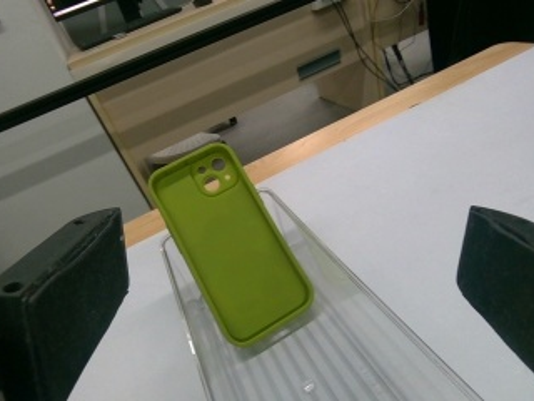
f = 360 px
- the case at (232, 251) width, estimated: 2.9 in.
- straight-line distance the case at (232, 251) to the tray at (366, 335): 4.5 in.
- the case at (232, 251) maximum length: 6.1 in.
